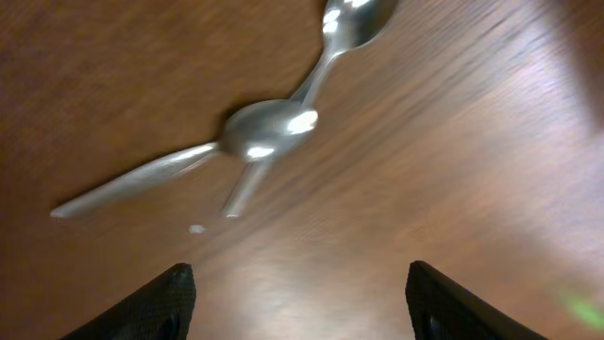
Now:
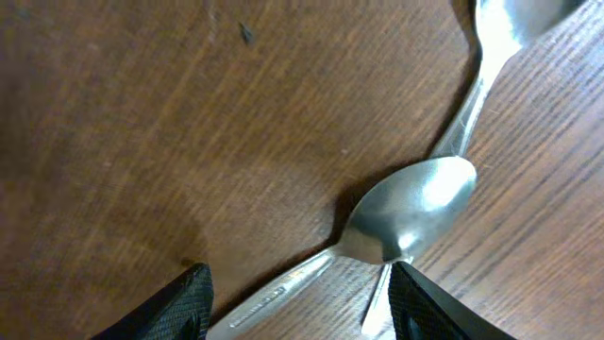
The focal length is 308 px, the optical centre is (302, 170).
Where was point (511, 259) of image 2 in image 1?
[327, 185]
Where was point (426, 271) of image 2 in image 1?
[272, 179]
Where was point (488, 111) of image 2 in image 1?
[325, 84]
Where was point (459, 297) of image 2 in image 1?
[291, 204]
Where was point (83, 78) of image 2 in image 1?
out of view
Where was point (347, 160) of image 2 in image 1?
[235, 88]
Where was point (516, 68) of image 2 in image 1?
[344, 62]
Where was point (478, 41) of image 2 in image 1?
[322, 39]
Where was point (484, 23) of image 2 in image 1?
[329, 30]
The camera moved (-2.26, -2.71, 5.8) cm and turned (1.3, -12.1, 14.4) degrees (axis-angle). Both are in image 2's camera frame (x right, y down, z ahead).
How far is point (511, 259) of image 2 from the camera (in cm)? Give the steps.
In image 1: (327, 185)
Lens distortion: small
Corrected for the turn = (327, 185) rotated by (-1.3, 12.1, -14.4) degrees = (398, 177)
Shift in x = 398 - 511 = -113 px
Pixels from centre = 398 - 302 = 96 px
Depth = (focal length * move right - pixels from centre * move ahead) / shift = (308 * (-2.26) - 96 * 5.8) / (-113) = (-696.08 - 556.8) / (-113) = -1252.88 / (-113) = 11.1 cm
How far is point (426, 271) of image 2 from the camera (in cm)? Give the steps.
In image 1: (272, 179)
Lens distortion: small
Corrected for the turn = (272, 179) rotated by (-1.3, 12.1, -14.4) degrees = (341, 185)
Shift in y = 185 - 271 = -86 px
Pixels from centre = 185 - 170 = 15 px
Depth = (focal length * move down - pixels from centre * move ahead) / shift = (308 * (-2.71) - 15 * 5.8) / (-86) = (-834.68 - 87) / (-86) = -921.68 / (-86) = 10.7 cm
